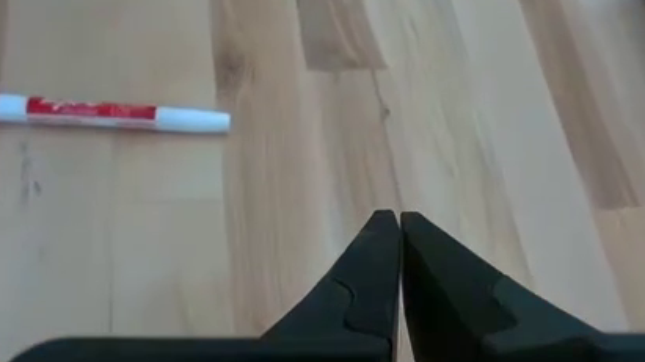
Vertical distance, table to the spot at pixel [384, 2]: 0 centimeters
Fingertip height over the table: 11 centimeters
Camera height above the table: 21 centimeters
